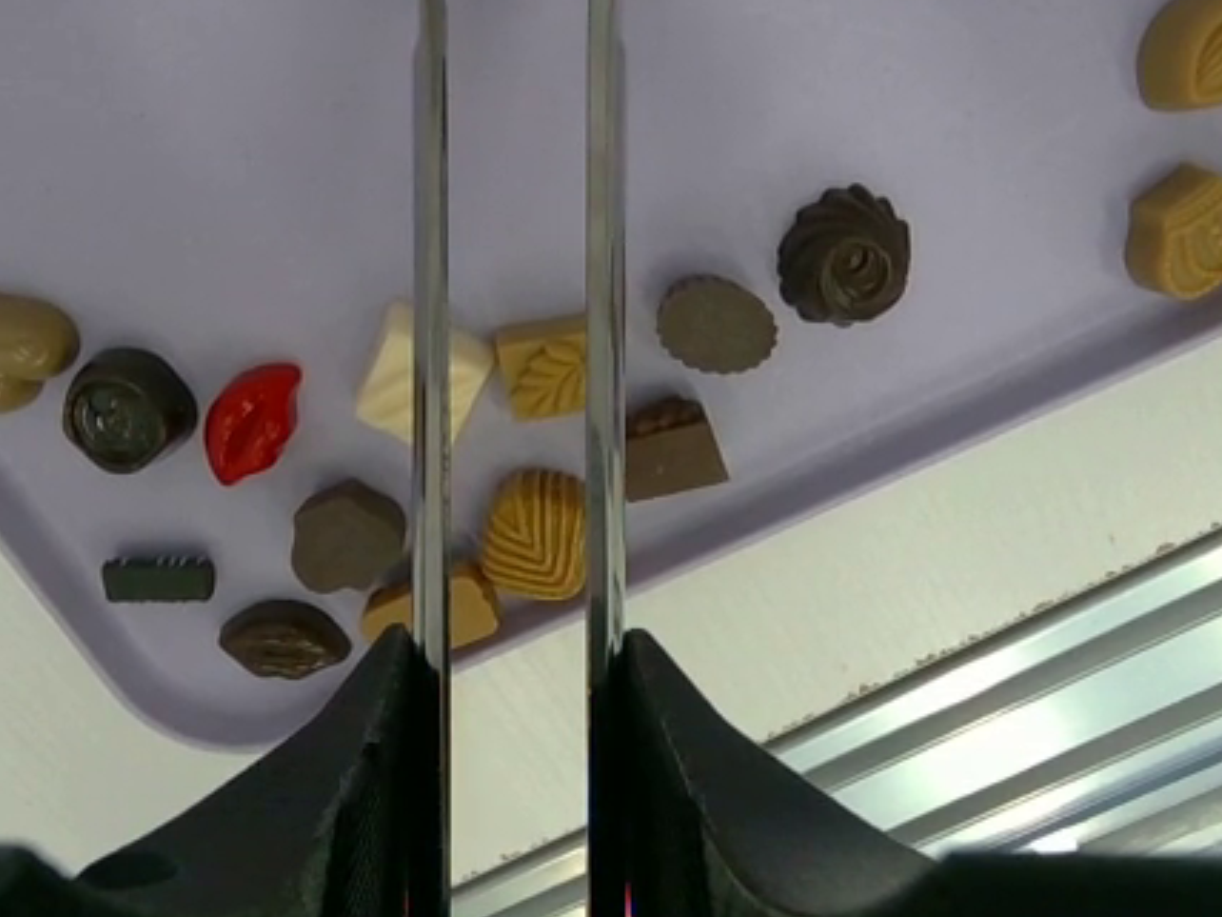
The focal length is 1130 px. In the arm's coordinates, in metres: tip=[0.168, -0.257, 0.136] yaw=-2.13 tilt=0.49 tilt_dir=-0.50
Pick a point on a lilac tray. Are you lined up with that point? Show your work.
Lilac tray: pixel (87, 69)
Going straight down, the gripper lands at: (537, 427)
Gap right in the picture ~ -0.095 m
Gap up in the picture ~ 0.074 m
Picture right, in the arm's axes = (cos(yaw), sin(yaw)) = (cos(-2.13), sin(-2.13)) = (-0.531, -0.848)
Picture up, in the arm's axes = (-sin(yaw), cos(yaw)) = (0.848, -0.531)
Move = gap right * picture right + gap up * picture up = -0.095 * (-0.531, -0.848) + 0.074 * (0.848, -0.531) = (0.113, 0.041) m
New position = tip + move = (0.168, -0.257) + (0.113, 0.041) = (0.281, -0.216) m
Distance to move = sqrt(0.113**2 + 0.041**2) = 0.120 m
Lined up (within 0.02 m)? 0.120 >= 0.02, so no
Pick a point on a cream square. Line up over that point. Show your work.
Cream square: pixel (384, 404)
Going straight down, the gripper lands at: (537, 427)
Gap right in the picture ~ -0.034 m
Gap up in the picture ~ 0.005 m
Picture right, in the arm's axes = (cos(yaw), sin(yaw)) = (cos(-2.13), sin(-2.13)) = (-0.531, -0.848)
Picture up, in the arm's axes = (-sin(yaw), cos(yaw)) = (0.848, -0.531)
Move = gap right * picture right + gap up * picture up = -0.034 * (-0.531, -0.848) + 0.005 * (0.848, -0.531) = (0.022, 0.026) m
New position = tip + move = (0.168, -0.257) + (0.022, 0.026) = (0.190, -0.231) m
Distance to move = sqrt(0.022**2 + 0.026**2) = 0.034 m
Lined up before the move (within 0.02 m)? 0.034 >= 0.02, so no
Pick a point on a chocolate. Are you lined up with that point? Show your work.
Chocolate: pixel (846, 249)
Going straight down, the gripper lands at: (537, 427)
Gap right in the picture ~ 0.064 m
Gap up in the picture ~ 0.040 m
Picture right, in the arm's axes = (cos(yaw), sin(yaw)) = (cos(-2.13), sin(-2.13)) = (-0.531, -0.848)
Picture up, in the arm's axes = (-sin(yaw), cos(yaw)) = (0.848, -0.531)
Move = gap right * picture right + gap up * picture up = 0.064 * (-0.531, -0.848) + 0.040 * (0.848, -0.531) = (0.000, -0.076) m
New position = tip + move = (0.168, -0.257) + (0.000, -0.076) = (0.168, -0.333) m
Distance to move = sqrt(0.000**2 + (-0.076)**2) = 0.076 m
Lined up (within 0.02 m)? 0.076 >= 0.02, so no
